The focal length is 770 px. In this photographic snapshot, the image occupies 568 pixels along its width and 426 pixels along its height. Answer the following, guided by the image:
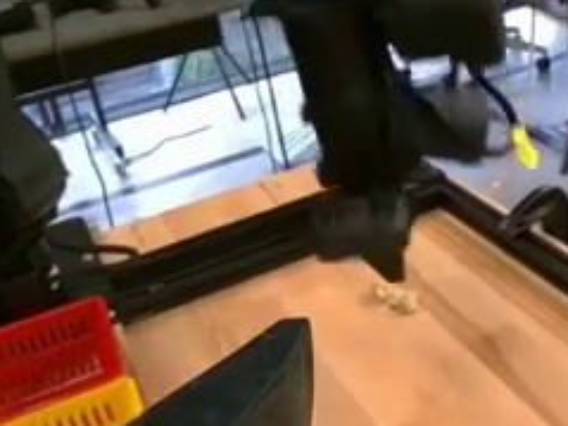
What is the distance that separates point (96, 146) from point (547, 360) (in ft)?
10.147

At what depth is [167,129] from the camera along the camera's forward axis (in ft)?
11.562

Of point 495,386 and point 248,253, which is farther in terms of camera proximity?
point 248,253

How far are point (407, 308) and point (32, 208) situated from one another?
0.940 ft

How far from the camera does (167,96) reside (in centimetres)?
362.7

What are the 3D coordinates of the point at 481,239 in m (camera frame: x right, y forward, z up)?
(0.174, 0.659, -0.023)

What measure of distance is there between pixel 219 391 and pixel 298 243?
61.5 cm

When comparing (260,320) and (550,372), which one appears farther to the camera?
(260,320)

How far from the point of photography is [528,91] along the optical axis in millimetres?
3220

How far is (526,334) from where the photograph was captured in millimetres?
533

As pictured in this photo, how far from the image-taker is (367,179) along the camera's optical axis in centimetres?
49.2

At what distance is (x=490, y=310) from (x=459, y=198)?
0.532 ft

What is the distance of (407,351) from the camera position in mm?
547

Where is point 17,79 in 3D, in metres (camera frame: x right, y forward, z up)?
(-0.313, 0.981, 0.159)

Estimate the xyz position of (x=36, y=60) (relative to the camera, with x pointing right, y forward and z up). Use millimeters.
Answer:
(-289, 974, 182)

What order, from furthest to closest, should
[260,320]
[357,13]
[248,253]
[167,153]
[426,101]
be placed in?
[167,153]
[248,253]
[260,320]
[426,101]
[357,13]

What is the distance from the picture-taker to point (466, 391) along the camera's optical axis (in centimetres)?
49.7

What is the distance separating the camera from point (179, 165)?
3.160 metres

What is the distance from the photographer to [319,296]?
63.3cm

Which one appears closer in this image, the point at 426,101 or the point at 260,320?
the point at 426,101

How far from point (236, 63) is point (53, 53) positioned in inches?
111.34

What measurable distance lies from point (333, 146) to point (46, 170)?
0.235 metres

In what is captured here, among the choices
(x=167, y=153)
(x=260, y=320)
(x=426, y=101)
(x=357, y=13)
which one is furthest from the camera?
(x=167, y=153)
